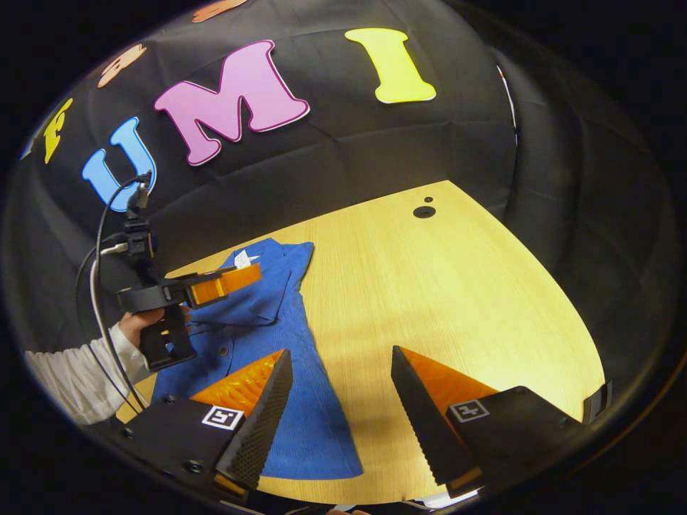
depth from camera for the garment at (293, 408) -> The garment at (293, 408) is at a depth of 9.6 in.
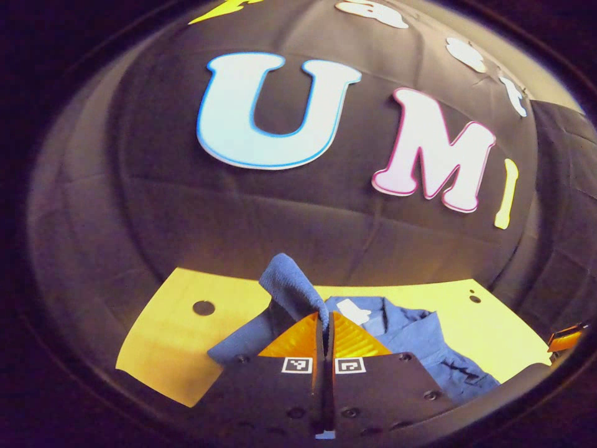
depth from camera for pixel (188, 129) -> Pixel (188, 129) is at a depth of 12.7 in.
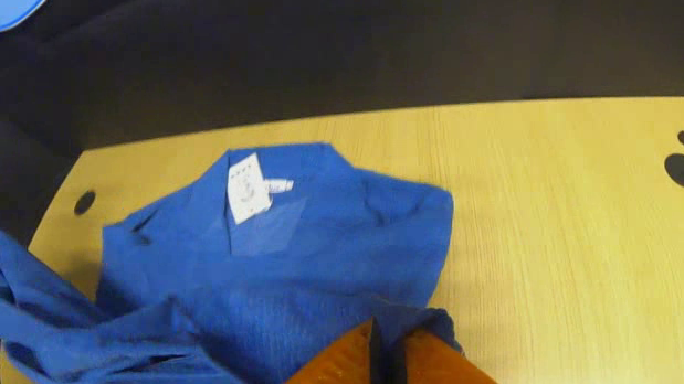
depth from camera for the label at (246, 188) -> The label at (246, 188) is at a depth of 16.4 in.
